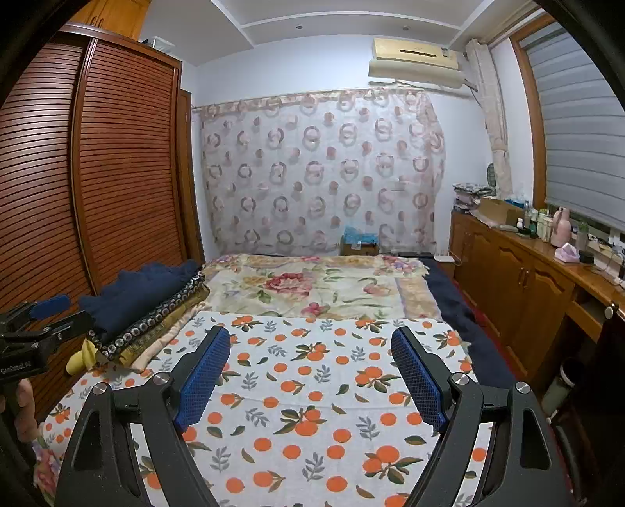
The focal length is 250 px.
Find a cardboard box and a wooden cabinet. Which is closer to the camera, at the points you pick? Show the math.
Cardboard box: at (359, 245), depth ≈ 193.2 cm
Wooden cabinet: at (520, 273), depth ≈ 96.4 cm
Comparison: 96.4 < 193.2
Answer: wooden cabinet
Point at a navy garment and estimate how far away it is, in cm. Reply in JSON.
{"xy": [145, 288], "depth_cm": 48.7}
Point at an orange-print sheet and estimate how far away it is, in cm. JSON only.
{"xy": [313, 390], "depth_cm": 36.7}
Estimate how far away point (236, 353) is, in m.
0.450
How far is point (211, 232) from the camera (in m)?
2.390
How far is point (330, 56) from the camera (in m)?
1.560
